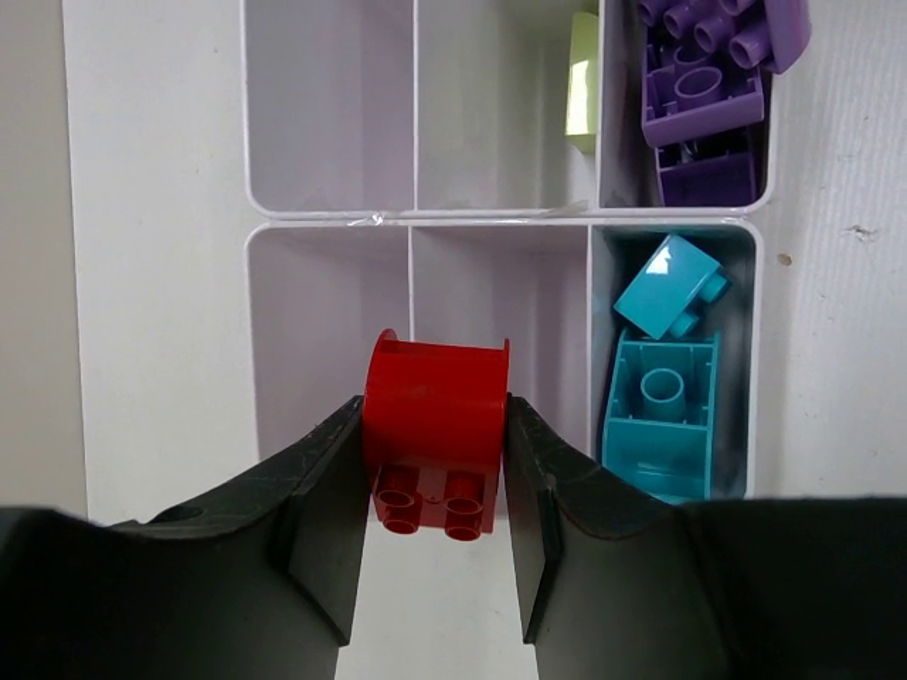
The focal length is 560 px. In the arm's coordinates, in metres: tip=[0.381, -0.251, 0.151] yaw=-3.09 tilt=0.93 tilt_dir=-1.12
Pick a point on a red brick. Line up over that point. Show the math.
Red brick: pixel (435, 417)
Spot straight below the gripper: (435, 408)
Offset right in the picture ≈ 0.010 m
Offset up in the picture ≈ 0.001 m
Picture right, in the arm's axes = (cos(yaw), sin(yaw)) = (cos(-3.09), sin(-3.09)) = (-0.999, -0.052)
Picture up, in the arm's axes = (-sin(yaw), cos(yaw)) = (0.052, -0.999)
Move = offset right * picture right + offset up * picture up = 0.010 * (-0.999, -0.052) + 0.001 * (0.052, -0.999) = (-0.010, -0.002) m
Goal = tip + move = (0.381, -0.251) + (-0.010, -0.002) = (0.371, -0.253) m
Length of the move = sqrt((-0.010)^2 + (-0.002)^2) = 0.010 m
Lined up already (within 0.02 m)? 0.010 < 0.02, so yes
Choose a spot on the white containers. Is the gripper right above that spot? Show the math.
White containers: pixel (329, 119)
Spot straight below the gripper: (435, 408)
Offset right in the picture ≈ -0.058 m
Offset up in the picture ≈ 0.094 m
Picture right, in the arm's axes = (cos(yaw), sin(yaw)) = (cos(-3.09), sin(-3.09)) = (-0.999, -0.052)
Picture up, in the arm's axes = (-sin(yaw), cos(yaw)) = (0.052, -0.999)
Move = offset right * picture right + offset up * picture up = -0.058 * (-0.999, -0.052) + 0.094 * (0.052, -0.999) = (0.063, -0.091) m
Goal = tip + move = (0.381, -0.251) + (0.063, -0.091) = (0.444, -0.342) m
Length of the move = sqrt(0.063^2 + (-0.091)^2) = 0.111 m
Lined up (within 0.02 m)? 0.111 >= 0.02, so no
